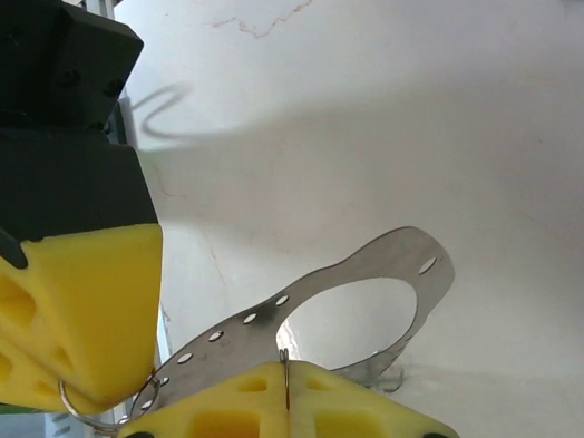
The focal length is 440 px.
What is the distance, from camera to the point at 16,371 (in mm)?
93

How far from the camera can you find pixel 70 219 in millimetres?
91

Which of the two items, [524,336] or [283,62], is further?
[283,62]

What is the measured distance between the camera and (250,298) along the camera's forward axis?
0.990 feet

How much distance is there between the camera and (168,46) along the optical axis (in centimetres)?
45.2

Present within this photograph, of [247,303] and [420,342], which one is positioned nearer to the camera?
[420,342]

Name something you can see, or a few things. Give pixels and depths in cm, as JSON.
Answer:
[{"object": "perforated metal strip", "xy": [362, 301], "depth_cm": 26.7}]

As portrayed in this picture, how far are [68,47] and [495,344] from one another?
0.230 metres

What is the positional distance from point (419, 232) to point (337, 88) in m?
0.137

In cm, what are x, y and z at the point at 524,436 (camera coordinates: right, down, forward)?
(11.2, 10.5, 20.9)

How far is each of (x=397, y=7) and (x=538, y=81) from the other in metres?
0.127

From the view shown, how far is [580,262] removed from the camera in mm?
227

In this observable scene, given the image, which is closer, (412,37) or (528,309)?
(528,309)

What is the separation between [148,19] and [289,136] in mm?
268

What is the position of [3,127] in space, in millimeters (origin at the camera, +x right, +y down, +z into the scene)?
(-73, -23, 108)

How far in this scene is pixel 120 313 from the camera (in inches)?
3.66

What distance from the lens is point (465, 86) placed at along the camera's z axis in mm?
292

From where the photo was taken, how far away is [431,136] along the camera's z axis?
28.8cm
